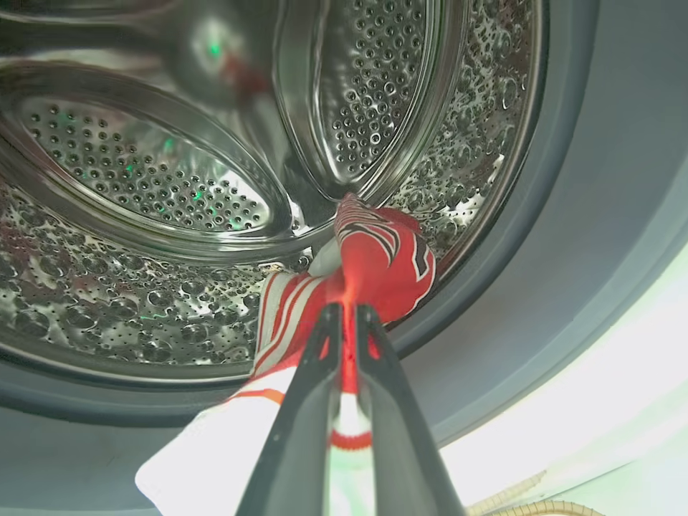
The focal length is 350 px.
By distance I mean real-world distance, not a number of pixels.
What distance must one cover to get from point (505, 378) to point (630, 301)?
65mm

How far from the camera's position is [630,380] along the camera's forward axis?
17.5cm

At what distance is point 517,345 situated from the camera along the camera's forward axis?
163mm

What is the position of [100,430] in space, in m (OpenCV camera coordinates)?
(-0.134, 0.095, 0.188)

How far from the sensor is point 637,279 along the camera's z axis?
0.375ft

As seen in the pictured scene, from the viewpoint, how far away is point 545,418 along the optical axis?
18.0 cm

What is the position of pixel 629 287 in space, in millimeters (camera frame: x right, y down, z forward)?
(97, 10, 117)

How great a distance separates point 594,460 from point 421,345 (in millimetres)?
121

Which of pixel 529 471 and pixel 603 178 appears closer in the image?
pixel 603 178

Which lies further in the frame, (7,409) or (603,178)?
(7,409)

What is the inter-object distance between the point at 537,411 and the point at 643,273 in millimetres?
95

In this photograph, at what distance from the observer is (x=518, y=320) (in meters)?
0.165

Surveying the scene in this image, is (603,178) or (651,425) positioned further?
(651,425)

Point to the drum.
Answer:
(137,164)

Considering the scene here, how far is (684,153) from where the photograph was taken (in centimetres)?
8.7

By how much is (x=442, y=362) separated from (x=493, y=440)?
0.046 meters

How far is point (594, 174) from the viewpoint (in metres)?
0.117

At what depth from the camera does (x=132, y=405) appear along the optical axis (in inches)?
8.11
